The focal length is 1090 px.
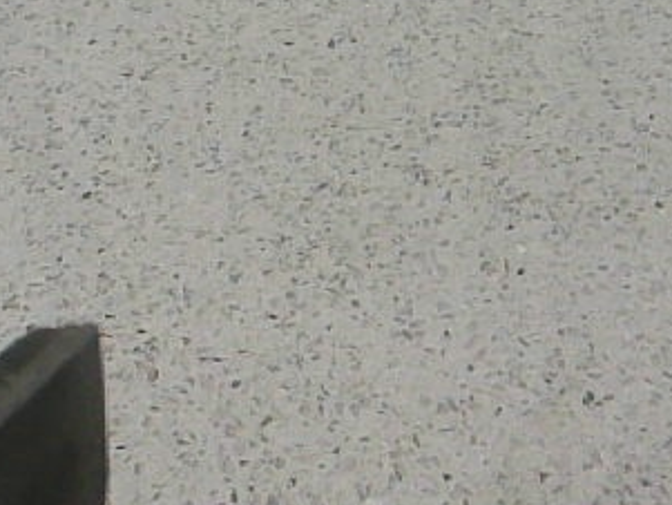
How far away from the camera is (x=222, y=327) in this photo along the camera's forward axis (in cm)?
28.9

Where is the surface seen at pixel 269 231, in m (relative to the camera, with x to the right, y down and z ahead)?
(-0.018, -0.006, 0.305)

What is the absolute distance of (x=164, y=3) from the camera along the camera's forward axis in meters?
0.367

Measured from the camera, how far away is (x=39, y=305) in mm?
300

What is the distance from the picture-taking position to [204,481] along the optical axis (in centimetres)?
26.5

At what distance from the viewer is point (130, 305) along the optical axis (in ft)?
0.973

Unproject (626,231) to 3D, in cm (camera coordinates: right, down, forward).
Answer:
(7.8, -0.6, 29.0)

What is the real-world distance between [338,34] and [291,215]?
7.4 cm

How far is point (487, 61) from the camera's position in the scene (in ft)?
1.093

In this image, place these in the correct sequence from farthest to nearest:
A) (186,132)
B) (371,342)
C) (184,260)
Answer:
(186,132), (184,260), (371,342)

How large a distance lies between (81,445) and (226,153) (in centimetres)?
22.1

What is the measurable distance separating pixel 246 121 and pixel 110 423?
3.94 inches

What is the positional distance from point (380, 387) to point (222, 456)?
0.041m

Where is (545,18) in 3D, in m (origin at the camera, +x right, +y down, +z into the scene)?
(0.067, -0.074, 0.341)

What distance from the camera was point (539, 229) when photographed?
294 mm

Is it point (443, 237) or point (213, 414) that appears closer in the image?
point (213, 414)

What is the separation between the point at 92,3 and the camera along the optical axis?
37.1 centimetres

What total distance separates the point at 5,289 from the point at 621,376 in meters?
0.164

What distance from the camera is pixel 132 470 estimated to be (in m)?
0.269

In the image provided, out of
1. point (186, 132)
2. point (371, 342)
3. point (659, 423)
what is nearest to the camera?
point (659, 423)

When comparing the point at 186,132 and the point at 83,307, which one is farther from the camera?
the point at 186,132

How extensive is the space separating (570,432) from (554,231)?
58 millimetres
